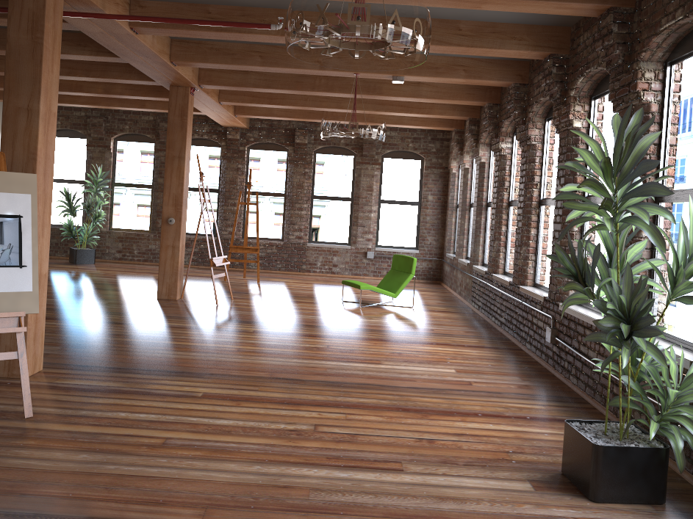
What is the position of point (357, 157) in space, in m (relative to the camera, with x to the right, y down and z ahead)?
(0.24, -2.22, 14.03)

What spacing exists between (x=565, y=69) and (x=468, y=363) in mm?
3068

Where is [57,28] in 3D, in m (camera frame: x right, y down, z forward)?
(-2.29, -1.83, 5.05)

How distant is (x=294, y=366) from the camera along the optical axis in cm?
600

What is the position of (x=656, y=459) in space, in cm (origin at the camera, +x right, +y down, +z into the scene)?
(163, 105, 350)

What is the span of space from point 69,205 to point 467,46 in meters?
9.90

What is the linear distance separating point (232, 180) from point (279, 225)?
4.68ft

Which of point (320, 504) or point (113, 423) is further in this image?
point (113, 423)

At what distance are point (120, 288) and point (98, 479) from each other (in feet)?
23.8

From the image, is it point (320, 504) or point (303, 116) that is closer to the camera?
point (320, 504)

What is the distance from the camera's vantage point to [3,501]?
10.1 ft

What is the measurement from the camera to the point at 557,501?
3490 millimetres

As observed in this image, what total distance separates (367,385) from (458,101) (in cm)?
520

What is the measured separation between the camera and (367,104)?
10.7 meters

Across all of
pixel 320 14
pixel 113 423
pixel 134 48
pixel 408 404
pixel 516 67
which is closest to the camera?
pixel 320 14

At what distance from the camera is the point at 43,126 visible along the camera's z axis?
16.3 ft

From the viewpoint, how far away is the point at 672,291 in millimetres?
3385

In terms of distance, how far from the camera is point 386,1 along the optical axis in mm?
3162

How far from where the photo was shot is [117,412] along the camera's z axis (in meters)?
4.44

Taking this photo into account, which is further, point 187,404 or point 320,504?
point 187,404

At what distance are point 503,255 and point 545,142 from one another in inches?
81.9

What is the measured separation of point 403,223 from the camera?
14.3 metres

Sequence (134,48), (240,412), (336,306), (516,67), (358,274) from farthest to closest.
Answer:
(358,274)
(336,306)
(516,67)
(134,48)
(240,412)
